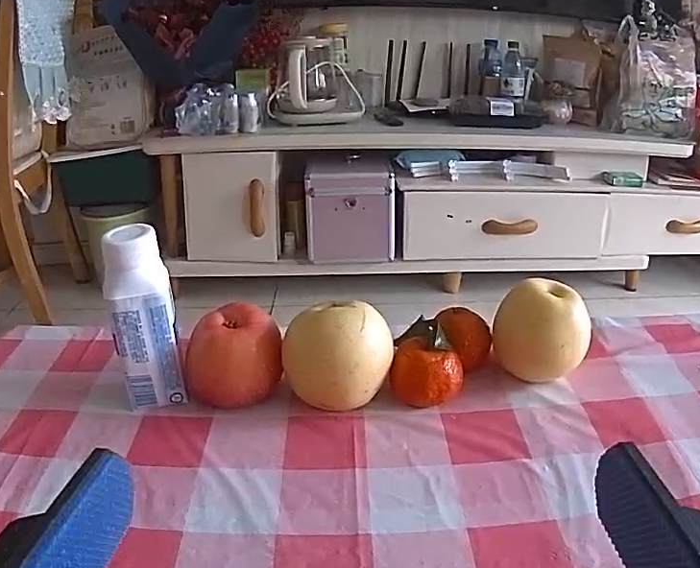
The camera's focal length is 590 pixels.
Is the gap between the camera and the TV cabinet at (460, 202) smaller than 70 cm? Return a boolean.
false

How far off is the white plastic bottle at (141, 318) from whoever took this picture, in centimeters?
The camera is 39 cm from the white plastic bottle at (141, 318).

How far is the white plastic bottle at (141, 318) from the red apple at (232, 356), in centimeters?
Around 7 cm.

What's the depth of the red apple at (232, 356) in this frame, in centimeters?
Roughly 41 cm from the viewpoint.

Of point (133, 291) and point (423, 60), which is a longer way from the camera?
It's point (423, 60).

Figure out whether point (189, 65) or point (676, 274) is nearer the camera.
Point (189, 65) is closest.

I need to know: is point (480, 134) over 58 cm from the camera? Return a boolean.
true

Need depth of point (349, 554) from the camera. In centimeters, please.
30 cm.

